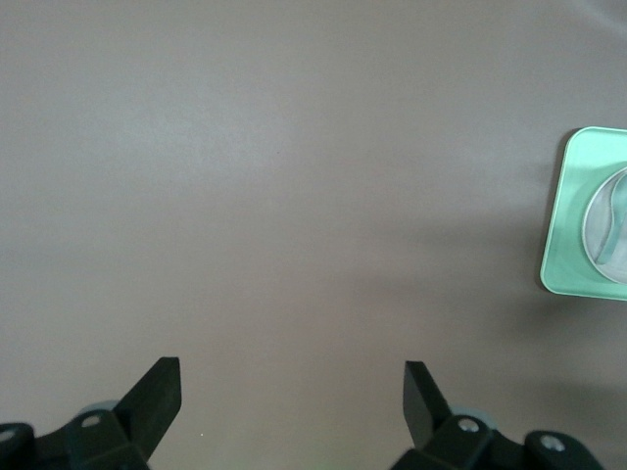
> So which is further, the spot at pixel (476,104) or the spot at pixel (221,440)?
The spot at pixel (221,440).
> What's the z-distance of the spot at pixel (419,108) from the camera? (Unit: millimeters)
581 mm.
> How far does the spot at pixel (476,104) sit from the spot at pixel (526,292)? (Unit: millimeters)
315 mm.
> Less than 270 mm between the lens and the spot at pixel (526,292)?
No.
